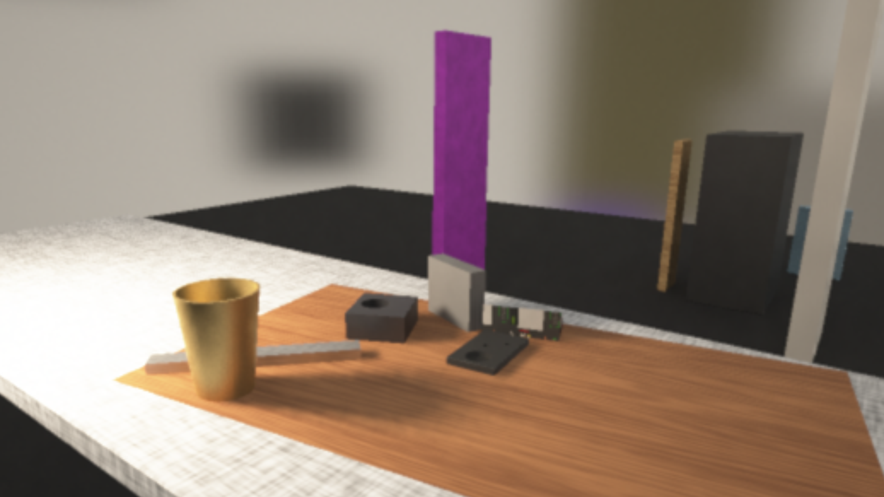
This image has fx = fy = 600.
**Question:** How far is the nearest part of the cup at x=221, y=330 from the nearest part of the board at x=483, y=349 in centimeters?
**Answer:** 19.4 centimetres

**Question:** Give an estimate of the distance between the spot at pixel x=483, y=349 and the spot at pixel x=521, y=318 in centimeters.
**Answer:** 7.6 centimetres

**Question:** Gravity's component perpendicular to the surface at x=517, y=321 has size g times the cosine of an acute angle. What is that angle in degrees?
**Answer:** 90°

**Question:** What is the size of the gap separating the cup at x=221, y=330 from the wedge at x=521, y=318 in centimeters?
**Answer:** 27.0 centimetres

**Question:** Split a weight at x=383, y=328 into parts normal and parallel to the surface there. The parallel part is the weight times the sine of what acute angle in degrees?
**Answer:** 90°

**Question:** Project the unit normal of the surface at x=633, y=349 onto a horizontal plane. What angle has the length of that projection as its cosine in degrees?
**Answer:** 90°

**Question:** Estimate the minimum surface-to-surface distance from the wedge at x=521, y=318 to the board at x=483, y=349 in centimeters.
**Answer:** 0.9 centimetres

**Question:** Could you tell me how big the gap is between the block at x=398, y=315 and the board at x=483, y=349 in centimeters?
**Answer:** 6.7 centimetres

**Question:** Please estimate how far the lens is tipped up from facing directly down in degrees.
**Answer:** 76°

